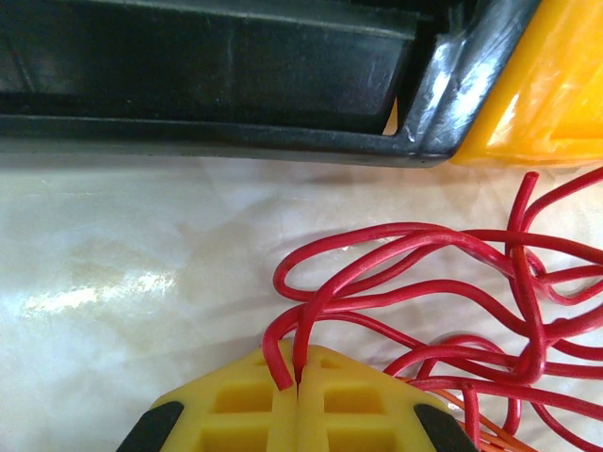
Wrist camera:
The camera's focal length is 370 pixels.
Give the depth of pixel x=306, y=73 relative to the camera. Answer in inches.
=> Pixel x=306, y=73 sits about 2.4 in away.
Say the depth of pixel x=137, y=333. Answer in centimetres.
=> Looks like 9.0 cm.
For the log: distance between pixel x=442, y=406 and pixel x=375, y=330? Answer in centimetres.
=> approx 3.5 cm
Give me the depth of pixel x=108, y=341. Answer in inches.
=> It's 3.5 in away.
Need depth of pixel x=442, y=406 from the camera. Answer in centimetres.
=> The depth is 6.5 cm.
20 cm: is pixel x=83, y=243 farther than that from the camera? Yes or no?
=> No
